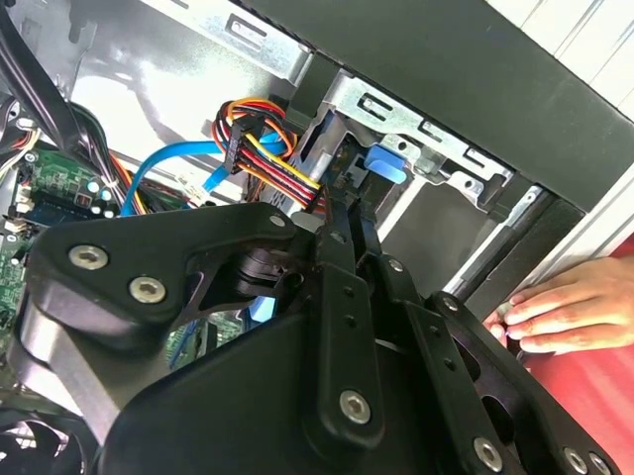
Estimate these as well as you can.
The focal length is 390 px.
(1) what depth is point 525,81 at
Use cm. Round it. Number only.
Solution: 13
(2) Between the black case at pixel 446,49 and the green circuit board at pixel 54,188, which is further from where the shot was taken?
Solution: green circuit board
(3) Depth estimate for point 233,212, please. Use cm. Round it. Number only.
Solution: 11
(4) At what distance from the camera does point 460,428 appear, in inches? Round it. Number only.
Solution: 3
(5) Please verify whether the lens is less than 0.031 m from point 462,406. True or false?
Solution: False
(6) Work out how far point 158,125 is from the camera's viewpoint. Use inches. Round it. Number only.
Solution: 11
